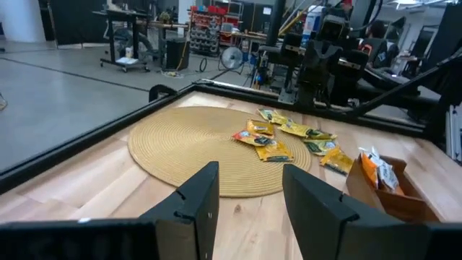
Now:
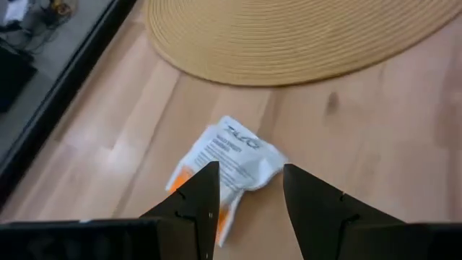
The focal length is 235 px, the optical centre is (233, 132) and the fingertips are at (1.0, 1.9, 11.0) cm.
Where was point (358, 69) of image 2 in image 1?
[251, 197]
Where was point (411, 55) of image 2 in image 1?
[272, 197]
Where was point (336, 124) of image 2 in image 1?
[238, 219]
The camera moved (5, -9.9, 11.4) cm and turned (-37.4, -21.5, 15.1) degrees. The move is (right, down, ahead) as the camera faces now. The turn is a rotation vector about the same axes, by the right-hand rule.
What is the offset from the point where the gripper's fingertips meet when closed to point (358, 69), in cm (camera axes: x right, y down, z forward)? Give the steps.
Match in image 1: (251, 197)
Lens distortion: small
With the camera's turn undone = (251, 197) rotated by (37.4, 21.5, -15.1) degrees = (350, 13)
Parallax in y = 13 - 69 = -56 px
Pixels from centre = 13 - 132 = -119 px
Depth = (focal length · move down - pixels from centre · move ahead) / parallax = (235 · (-9.9) - (-119) · 11.4) / (-56) = (-2326.5 - (-1356.6)) / (-56) = -969.9 / (-56) = 17.3 cm
Right of the camera = (x - centre x) · depth / focal length = (358 - 233) · 17.3 / 235 = 9.2 cm
Down from the camera = (y - centre y) · depth / focal length = (69 - 132) · 17.3 / 235 = -4.6 cm
Offset = (right, down, depth) - fingertips = (9.2, -4.6, 17.3) - (1.0, 1.9, 11.0) = (8.2, -6.5, 6.3) cm
Would the fingertips close on that exact spot? no
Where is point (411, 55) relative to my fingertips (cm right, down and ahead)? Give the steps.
Match in image 1: (272, 197)
Lens distortion: small
With the camera's turn undone = (272, 197) rotated by (37.4, 21.5, -15.1) degrees = (379, 4)
Parallax in y = 4 - 55 = -51 px
Pixels from centre = 4 - 132 = -128 px
Depth = (focal length · move down - pixels from centre · move ahead) / parallax = (235 · (-9.9) - (-128) · 11.4) / (-51) = (-2326.5 - (-1459.2)) / (-51) = -867.3 / (-51) = 17.0 cm
Right of the camera ≈ 13.1 cm
Down from the camera ≈ -5.7 cm
Offset = (right, down, depth) - fingertips = (13.1, -5.7, 17.0) - (1.0, 1.9, 11.0) = (12.1, -7.6, 6.0) cm
Would the fingertips close on that exact spot? no
